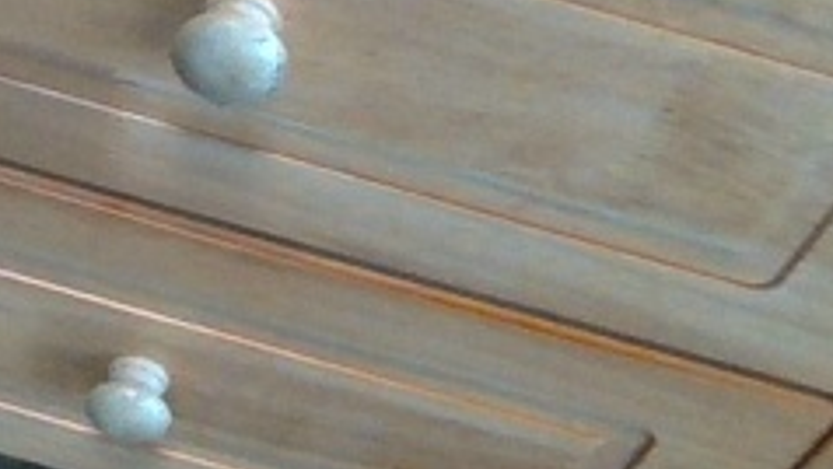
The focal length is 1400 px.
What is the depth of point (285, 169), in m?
0.349
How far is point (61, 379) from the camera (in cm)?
43.6
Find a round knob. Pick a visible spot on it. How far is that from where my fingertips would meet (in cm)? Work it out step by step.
Where the fingertips would meet: at (332, 385), depth ≈ 10.0 cm
Round knob: at (232, 57), depth ≈ 30.3 cm
Forward = object depth - fingertip depth = 30.3 - 10.0 = 20.3 cm
Right of the fingertips ≈ -0.6 cm
Down from the fingertips ≈ -2.6 cm
Total distance = sqrt(forward^2 + right^2 + down^2) = sqrt(20.3^2 + (-0.6)^2 + (-2.6)^2) = 20.5 cm
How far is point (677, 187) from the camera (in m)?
0.326
